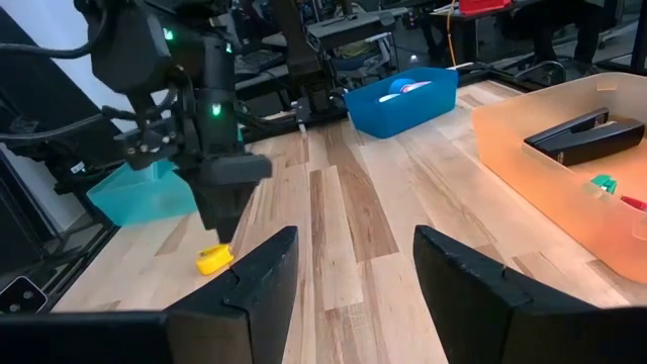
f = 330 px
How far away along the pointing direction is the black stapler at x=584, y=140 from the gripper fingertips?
0.258 meters
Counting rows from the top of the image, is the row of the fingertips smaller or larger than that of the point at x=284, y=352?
smaller
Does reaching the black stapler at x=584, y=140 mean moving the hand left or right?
right
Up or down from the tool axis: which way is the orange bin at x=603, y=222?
down
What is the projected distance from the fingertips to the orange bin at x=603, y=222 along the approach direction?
0.117 meters
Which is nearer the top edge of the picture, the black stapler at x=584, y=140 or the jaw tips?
the black stapler at x=584, y=140
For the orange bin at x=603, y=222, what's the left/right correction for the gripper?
right 0.190 meters
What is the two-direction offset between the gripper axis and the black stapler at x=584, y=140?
right 0.272 meters / down 0.026 meters
